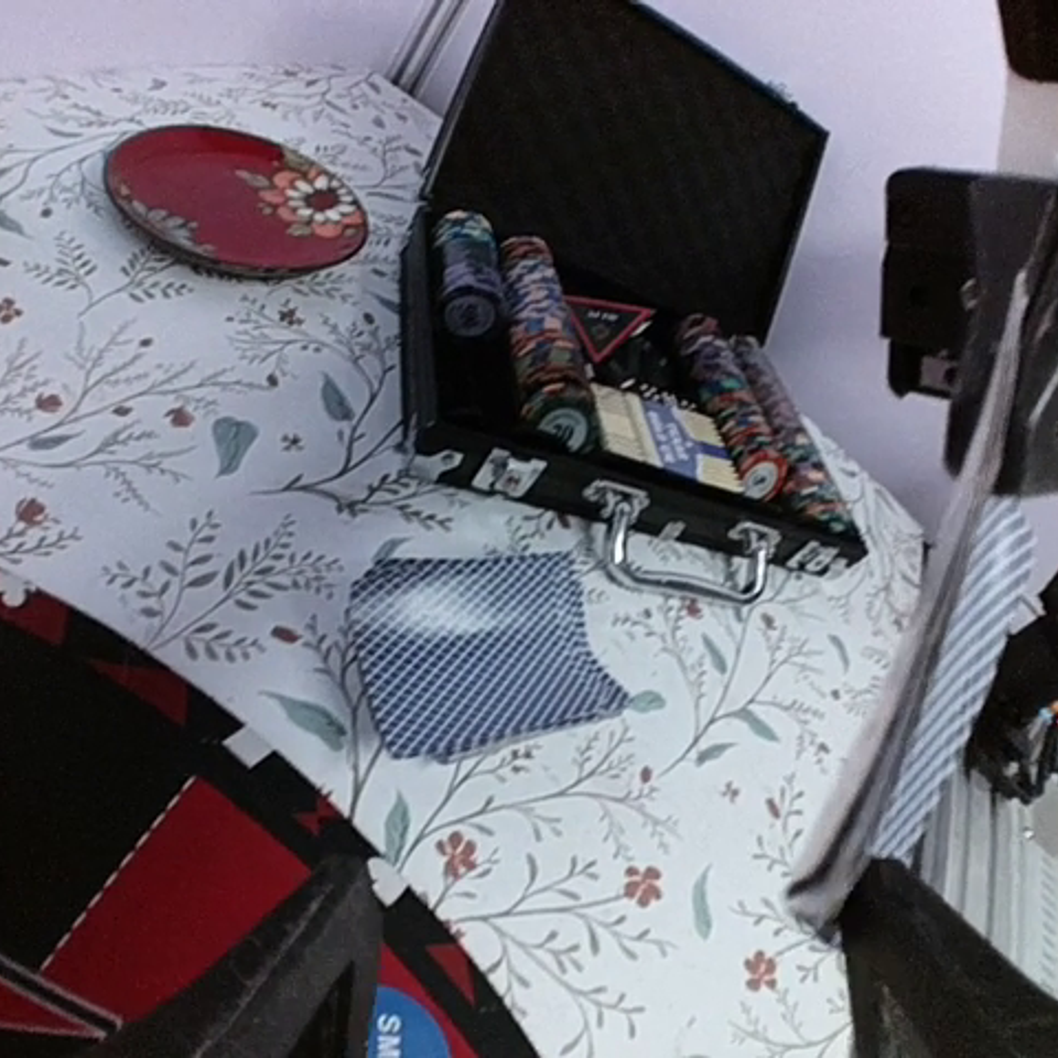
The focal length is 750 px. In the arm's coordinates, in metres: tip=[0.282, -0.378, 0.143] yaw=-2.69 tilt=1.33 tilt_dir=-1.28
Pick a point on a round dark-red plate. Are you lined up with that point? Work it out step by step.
Round dark-red plate: pixel (241, 203)
Spot straight below the gripper: (347, 1010)
Gap right in the picture ≈ -0.173 m
Gap up in the picture ≈ 0.356 m
Picture right, in the arm's axes = (cos(yaw), sin(yaw)) = (cos(-2.69), sin(-2.69)) = (-0.900, -0.436)
Picture up, in the arm's axes = (-sin(yaw), cos(yaw)) = (0.436, -0.900)
Move = gap right * picture right + gap up * picture up = -0.173 * (-0.900, -0.436) + 0.356 * (0.436, -0.900) = (0.311, -0.245) m
Goal = tip + move = (0.282, -0.378) + (0.311, -0.245) = (0.593, -0.623) m
Length of the move = sqrt(0.311^2 + (-0.245)^2) = 0.396 m
Lined up (within 0.02 m)? 0.396 >= 0.02, so no
